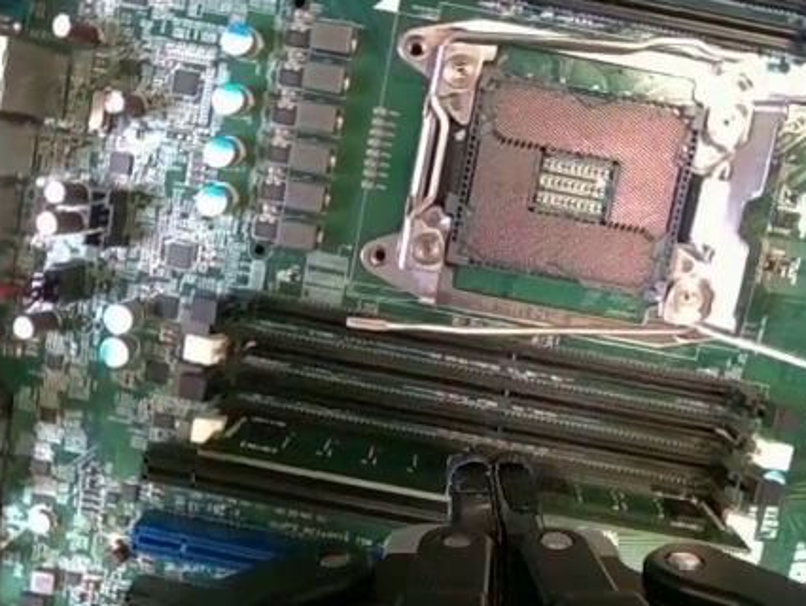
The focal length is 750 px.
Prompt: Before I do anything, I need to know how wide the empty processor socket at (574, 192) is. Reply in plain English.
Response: Something like 5.8 cm.

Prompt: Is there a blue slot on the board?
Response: Yes, there is.

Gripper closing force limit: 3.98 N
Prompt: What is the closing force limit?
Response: The gripper closing force limit is 3.98 N.

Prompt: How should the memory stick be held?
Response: Hold it by its edges and avoid touching the metal contacts.

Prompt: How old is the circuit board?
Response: I can't tell the board's age from the photo.

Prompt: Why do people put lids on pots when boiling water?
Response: A lid traps heat so the water boils sooner.

